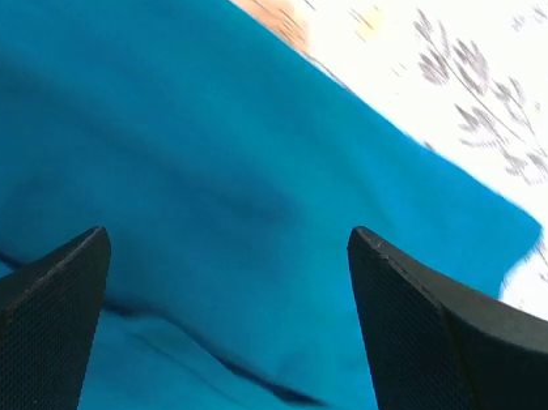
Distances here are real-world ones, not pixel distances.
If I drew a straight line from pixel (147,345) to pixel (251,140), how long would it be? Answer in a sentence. distance from pixel (147,345) to pixel (251,140) is roughly 3.1 inches
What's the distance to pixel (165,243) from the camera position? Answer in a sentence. Pixel (165,243) is at a depth of 6.7 inches.
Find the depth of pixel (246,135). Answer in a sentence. The camera's distance to pixel (246,135) comes out to 6.8 inches.
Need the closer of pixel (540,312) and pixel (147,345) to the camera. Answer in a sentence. Between pixel (540,312) and pixel (147,345), the lens is nearest to pixel (147,345).
